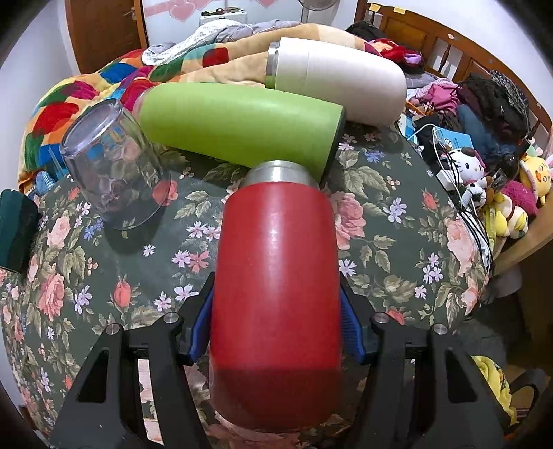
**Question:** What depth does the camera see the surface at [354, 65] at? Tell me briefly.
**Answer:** About 14.6 cm.

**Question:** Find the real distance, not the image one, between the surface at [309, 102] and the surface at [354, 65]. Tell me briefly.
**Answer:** Straight line: 8.5 cm.

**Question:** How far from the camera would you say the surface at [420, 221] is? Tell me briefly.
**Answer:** Looks like 16.1 cm.

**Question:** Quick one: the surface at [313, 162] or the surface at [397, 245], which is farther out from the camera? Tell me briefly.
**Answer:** The surface at [397, 245] is deeper.

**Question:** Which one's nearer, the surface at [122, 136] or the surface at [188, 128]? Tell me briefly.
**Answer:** Closer: the surface at [122, 136]

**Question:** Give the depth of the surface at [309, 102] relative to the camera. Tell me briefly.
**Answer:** About 12.3 cm from the camera.

